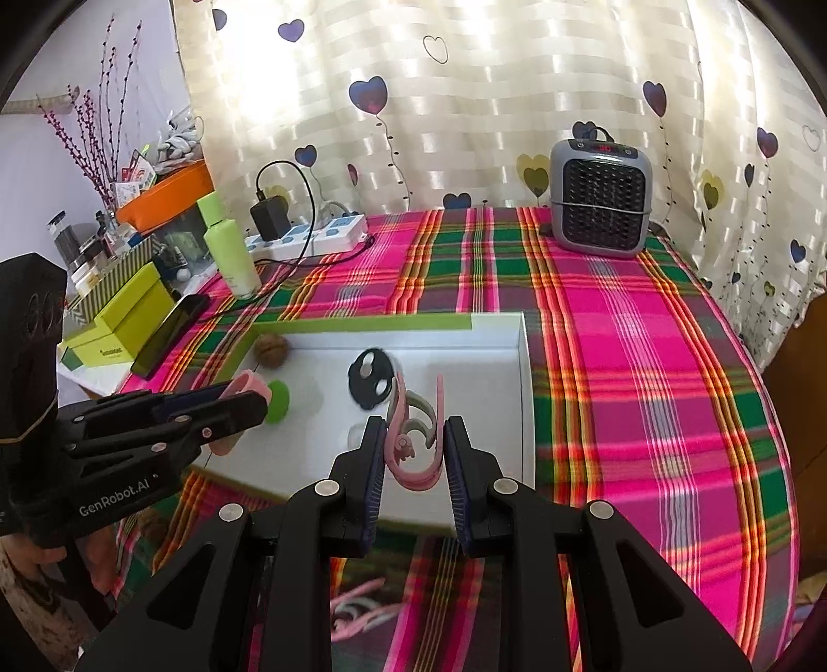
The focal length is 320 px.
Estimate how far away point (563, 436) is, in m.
0.181
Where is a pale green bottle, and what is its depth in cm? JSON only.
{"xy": [225, 239], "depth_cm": 33.6}
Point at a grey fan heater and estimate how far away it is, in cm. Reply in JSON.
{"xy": [601, 183], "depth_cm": 25.4}
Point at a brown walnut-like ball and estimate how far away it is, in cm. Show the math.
Pixel: (271, 348)
Endpoints: (264, 366), (277, 333)
Span in the image = sqrt((277 - 264)**2 + (366 - 333)**2) = 35 px
Actual span ~ 3.1 cm
Depth = focal length * actual span / span in the image = 320 * 3.1 / 35 = 28.3 cm
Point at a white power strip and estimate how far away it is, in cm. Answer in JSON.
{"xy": [342, 234], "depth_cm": 41.2}
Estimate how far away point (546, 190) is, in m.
0.440
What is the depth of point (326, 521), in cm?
7.0
